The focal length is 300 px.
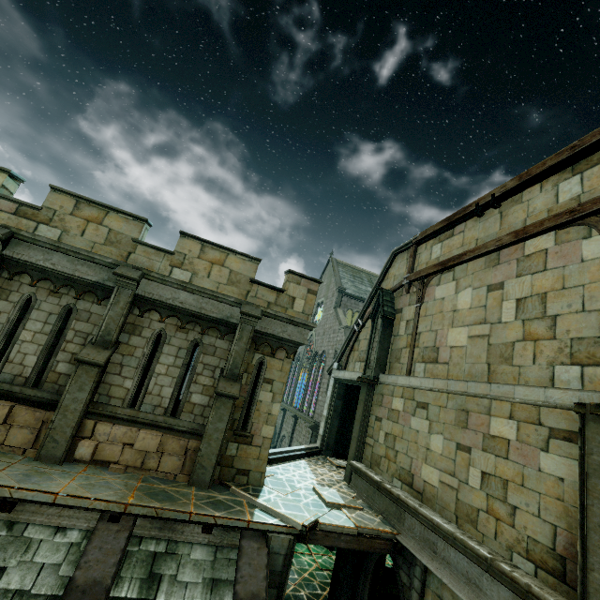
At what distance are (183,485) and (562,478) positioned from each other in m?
8.17

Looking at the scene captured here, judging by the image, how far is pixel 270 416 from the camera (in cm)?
914

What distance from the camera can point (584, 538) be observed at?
4.72 metres

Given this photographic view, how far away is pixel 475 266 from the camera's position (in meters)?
9.34

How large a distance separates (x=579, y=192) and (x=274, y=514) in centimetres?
1056

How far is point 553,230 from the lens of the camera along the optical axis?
287 inches

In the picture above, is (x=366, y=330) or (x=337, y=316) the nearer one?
(x=366, y=330)

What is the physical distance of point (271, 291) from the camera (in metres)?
9.66

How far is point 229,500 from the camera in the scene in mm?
7504

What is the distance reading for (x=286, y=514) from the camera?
7.27 meters

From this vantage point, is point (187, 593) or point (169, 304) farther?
point (169, 304)

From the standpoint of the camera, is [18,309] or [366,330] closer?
[18,309]

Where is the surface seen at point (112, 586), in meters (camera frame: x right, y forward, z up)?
(-3.36, 5.37, -5.12)

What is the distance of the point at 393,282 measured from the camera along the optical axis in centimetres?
1377

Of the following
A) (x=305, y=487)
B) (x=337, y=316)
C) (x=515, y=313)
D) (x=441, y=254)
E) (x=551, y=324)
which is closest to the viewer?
(x=551, y=324)

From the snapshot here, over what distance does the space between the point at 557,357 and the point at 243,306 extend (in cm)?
772

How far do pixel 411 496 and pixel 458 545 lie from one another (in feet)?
7.19

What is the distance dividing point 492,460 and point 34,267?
40.1 feet

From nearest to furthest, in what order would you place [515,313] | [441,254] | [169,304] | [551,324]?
[551,324], [515,313], [169,304], [441,254]

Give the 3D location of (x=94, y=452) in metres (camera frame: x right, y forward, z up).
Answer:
(-5.05, 7.36, -3.74)

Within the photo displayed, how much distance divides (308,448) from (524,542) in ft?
31.8

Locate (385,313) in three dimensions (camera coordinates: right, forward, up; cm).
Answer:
(359, 1256, -57)

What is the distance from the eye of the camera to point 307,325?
9.67 m
